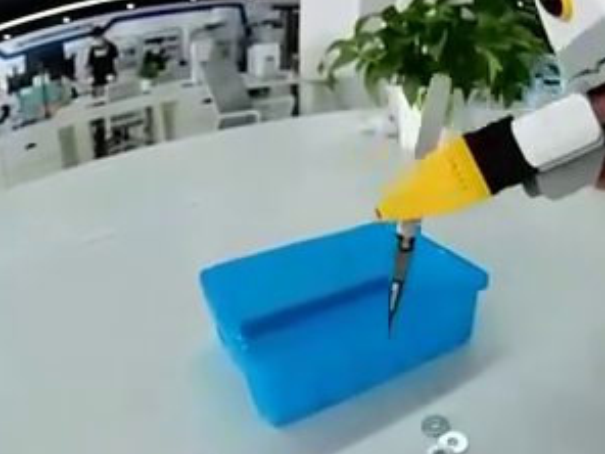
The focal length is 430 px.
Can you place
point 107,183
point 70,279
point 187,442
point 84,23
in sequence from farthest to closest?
point 84,23
point 107,183
point 70,279
point 187,442

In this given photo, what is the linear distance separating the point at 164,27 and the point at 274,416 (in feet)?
17.904

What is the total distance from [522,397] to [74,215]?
26.13 inches

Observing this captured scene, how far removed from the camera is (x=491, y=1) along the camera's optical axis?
0.628 m

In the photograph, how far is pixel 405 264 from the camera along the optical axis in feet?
0.619

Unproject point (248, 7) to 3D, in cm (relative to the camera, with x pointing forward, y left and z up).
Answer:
(486.4, 81.0, 270.3)

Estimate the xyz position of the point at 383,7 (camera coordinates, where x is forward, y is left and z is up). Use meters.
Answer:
(2.739, -0.483, 1.565)

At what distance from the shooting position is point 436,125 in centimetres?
18.4

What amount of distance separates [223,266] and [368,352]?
123mm

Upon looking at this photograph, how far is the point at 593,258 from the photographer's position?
14.65 inches

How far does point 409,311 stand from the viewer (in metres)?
0.243

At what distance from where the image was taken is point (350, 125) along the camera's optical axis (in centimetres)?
107.8

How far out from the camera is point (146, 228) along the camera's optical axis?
0.548m

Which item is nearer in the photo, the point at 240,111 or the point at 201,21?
the point at 240,111

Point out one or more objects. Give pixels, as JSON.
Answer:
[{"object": "boxy blue container", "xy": [317, 338]}]

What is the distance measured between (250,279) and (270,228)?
191mm

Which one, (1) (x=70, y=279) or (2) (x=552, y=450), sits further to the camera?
(1) (x=70, y=279)

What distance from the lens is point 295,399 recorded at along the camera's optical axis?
0.745 ft
